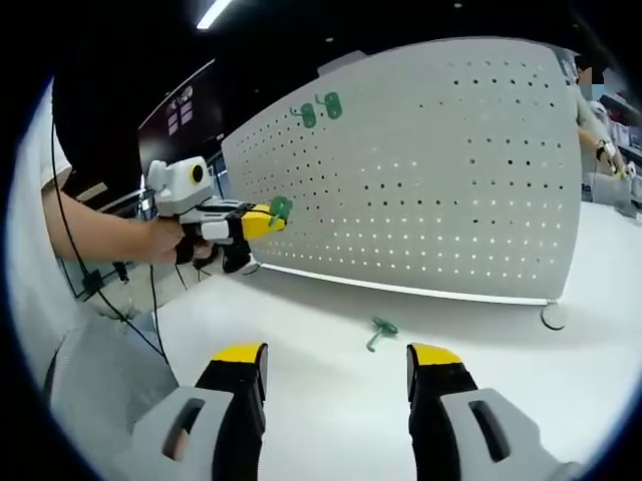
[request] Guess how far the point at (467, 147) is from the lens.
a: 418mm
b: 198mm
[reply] b
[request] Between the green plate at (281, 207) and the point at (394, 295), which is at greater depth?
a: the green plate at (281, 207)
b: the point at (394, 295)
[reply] b
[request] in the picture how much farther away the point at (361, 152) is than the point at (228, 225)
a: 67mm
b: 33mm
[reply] a
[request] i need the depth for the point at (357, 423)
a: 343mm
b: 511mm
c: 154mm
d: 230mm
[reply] c
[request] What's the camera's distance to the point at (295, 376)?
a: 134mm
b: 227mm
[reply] b
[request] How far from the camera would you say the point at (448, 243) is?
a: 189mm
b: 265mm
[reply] b
